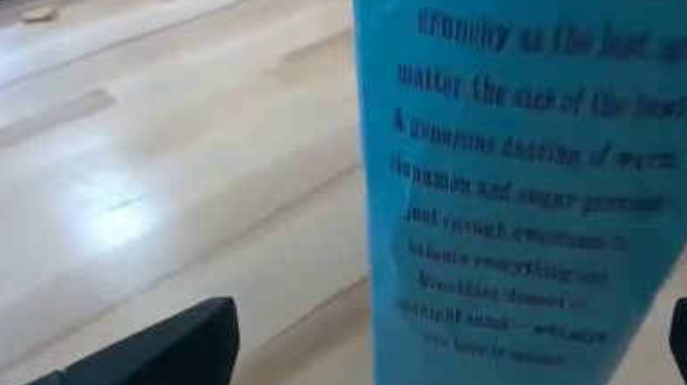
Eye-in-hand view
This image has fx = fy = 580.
closer: the spot at (239, 221) or the box at (546, 199) ... The box at (546, 199)
closer: the spot at (390, 337) or the spot at (165, 40) ... The spot at (390, 337)
closer: the spot at (101, 149) or the spot at (465, 94) ... The spot at (465, 94)
estimated depth of the spot at (594, 253) ... 9.0 centimeters
range to the spot at (526, 131) ... 8.0 centimeters
the box at (546, 199) → the spot at (239, 221) length ... 19.4 centimeters
the spot at (390, 337) ↔ the spot at (526, 131) distance ... 5.9 centimeters
